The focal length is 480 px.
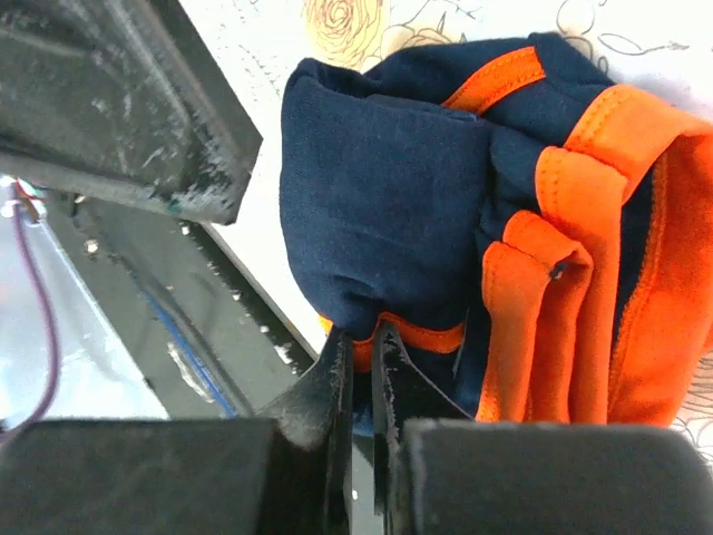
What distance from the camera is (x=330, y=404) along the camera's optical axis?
0.083m

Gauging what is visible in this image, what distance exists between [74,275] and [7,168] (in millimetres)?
317

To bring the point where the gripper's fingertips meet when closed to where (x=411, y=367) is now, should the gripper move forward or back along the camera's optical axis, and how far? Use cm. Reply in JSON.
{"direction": "back", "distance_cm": 4.6}

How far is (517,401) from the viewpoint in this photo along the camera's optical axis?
0.113m

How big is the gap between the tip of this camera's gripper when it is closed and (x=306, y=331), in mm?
62

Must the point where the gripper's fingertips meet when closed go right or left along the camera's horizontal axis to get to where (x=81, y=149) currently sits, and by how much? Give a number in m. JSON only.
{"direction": "left", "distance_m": 0.050}

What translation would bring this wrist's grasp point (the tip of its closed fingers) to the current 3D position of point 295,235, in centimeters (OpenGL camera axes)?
(-1.9, 2.8, 2.1)

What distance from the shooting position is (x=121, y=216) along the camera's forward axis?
0.964 ft

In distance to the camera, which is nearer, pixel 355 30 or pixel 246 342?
pixel 355 30

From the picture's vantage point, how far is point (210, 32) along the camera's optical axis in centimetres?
21.1

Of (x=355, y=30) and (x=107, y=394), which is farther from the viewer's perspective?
(x=107, y=394)

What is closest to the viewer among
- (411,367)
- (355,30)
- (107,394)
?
(411,367)

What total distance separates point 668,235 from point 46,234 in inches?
16.37

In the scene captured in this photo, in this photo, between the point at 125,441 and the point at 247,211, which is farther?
the point at 247,211

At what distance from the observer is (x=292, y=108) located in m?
0.121

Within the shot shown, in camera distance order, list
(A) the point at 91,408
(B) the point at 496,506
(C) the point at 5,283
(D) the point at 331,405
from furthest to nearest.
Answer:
(C) the point at 5,283
(A) the point at 91,408
(D) the point at 331,405
(B) the point at 496,506

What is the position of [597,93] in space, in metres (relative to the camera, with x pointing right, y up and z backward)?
(0.053, 0.039, -0.105)

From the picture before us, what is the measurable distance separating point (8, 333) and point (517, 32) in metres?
0.592

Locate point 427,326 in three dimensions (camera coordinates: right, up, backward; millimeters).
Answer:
(19, -16, -132)

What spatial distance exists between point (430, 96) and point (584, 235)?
0.179 feet

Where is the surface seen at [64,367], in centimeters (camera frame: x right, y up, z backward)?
(-25.0, -8.6, -41.4)

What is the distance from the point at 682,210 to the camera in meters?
0.103

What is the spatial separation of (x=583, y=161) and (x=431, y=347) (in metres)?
0.061

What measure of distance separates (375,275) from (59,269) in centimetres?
34.4

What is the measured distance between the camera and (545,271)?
103 mm

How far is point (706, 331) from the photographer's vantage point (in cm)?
10.2

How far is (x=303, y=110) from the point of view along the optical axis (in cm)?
12.0
